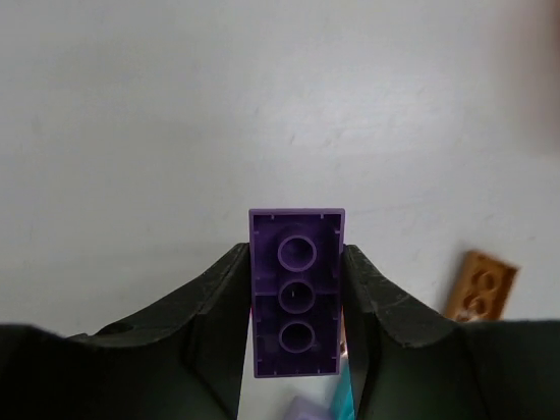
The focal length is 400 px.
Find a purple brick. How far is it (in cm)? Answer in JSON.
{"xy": [295, 244], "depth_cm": 14.1}
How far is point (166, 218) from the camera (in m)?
0.222
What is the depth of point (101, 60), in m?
0.213
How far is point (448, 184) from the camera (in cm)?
24.9
